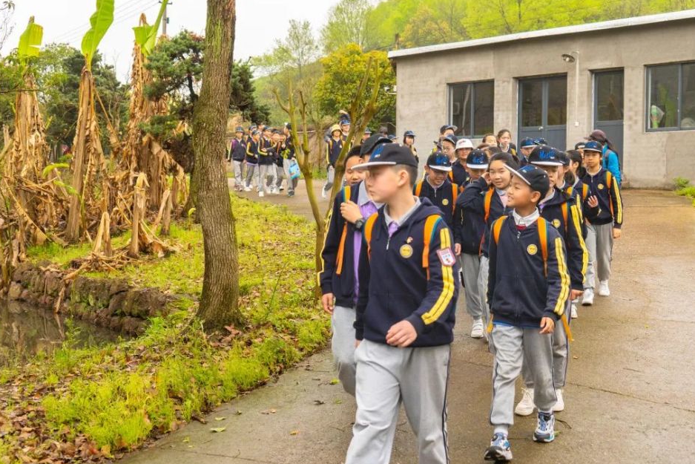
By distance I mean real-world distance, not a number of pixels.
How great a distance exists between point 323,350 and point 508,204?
3.36 meters

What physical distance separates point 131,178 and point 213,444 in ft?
37.0

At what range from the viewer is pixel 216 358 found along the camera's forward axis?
23.1 ft

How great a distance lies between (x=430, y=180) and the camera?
8.03 m

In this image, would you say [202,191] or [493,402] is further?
[202,191]

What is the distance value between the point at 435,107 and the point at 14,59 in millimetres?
18379

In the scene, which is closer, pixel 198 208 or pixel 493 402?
pixel 493 402

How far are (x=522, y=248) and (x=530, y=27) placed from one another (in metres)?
55.6

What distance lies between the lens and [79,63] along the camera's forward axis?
3189 centimetres

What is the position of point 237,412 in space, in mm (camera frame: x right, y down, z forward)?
(-865, 1421, 6195)

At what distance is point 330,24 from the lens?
2481 inches

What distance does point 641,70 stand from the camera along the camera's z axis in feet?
69.1

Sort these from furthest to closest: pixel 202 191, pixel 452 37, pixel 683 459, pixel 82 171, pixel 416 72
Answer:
pixel 452 37
pixel 416 72
pixel 82 171
pixel 202 191
pixel 683 459

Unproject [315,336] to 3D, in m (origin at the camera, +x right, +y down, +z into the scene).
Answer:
(-0.32, 1.06, 8.00)

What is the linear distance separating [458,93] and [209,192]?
18.6 m

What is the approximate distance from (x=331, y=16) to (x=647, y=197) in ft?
159

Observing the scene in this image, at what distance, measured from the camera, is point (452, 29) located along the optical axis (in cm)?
6610

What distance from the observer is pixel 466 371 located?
6819 mm

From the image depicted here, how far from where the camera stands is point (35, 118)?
16.8 m

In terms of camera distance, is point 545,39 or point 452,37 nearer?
point 545,39

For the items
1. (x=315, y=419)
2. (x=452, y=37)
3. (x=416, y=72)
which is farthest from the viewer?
(x=452, y=37)

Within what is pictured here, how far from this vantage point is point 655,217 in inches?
619

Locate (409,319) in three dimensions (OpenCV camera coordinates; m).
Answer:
(0.31, 0.43, 3.85)
